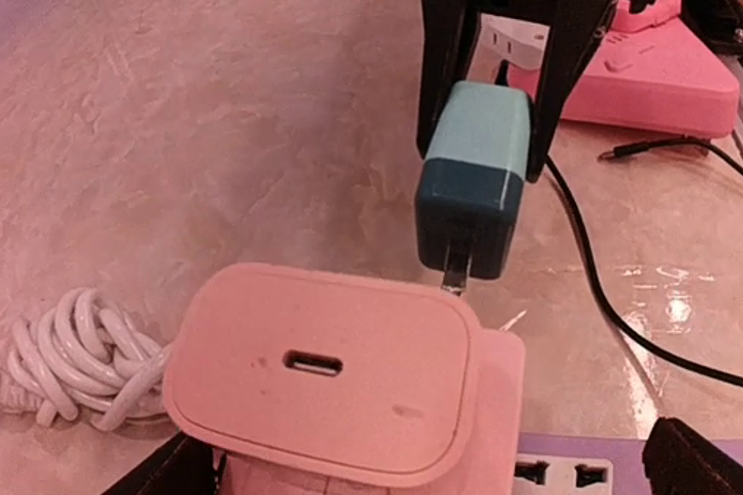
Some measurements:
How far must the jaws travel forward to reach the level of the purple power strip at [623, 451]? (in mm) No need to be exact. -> 32 mm
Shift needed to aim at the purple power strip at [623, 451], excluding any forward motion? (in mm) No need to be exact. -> right 63 mm, down 47 mm
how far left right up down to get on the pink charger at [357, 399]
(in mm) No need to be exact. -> left 9 mm, up 39 mm
